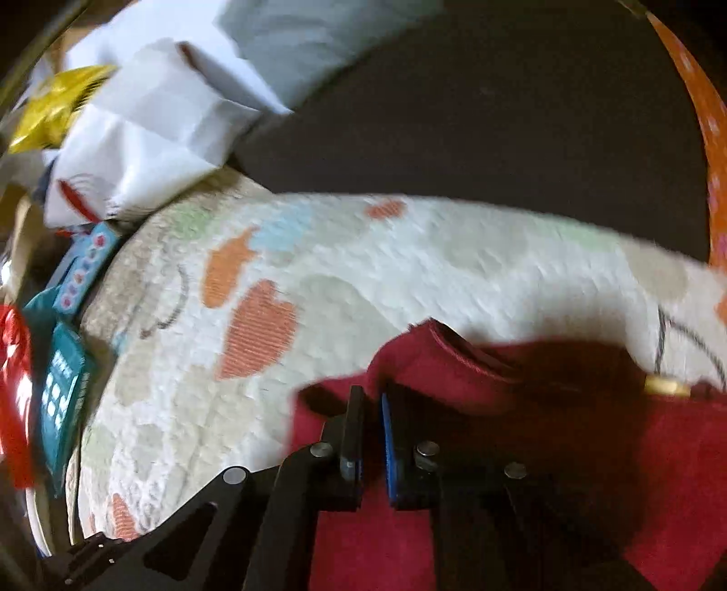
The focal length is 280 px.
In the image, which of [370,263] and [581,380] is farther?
[370,263]

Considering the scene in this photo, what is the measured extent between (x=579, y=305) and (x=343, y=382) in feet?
0.493

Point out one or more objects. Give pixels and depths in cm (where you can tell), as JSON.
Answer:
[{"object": "dark red cloth", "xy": [453, 368]}, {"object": "heart-patterned quilt", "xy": [363, 272], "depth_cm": 21.1}]

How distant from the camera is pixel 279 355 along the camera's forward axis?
19.9 centimetres

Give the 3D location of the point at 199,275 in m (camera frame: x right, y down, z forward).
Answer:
(-0.205, -0.057, 0.299)

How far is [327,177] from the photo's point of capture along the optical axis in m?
0.314

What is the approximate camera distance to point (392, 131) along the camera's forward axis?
0.745ft

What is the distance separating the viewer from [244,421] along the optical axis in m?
0.182

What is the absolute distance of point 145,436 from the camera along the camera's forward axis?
0.657ft

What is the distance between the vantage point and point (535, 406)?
0.114 meters

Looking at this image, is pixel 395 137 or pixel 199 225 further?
pixel 199 225

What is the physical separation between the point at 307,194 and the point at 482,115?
0.243m

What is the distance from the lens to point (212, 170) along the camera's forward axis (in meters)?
0.369

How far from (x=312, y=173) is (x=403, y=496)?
1.186ft

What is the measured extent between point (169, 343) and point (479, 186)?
0.355 meters

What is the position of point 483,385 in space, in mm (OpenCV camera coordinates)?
(53, 28, 115)

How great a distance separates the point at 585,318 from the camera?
0.425 feet

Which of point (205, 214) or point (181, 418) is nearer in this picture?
point (181, 418)
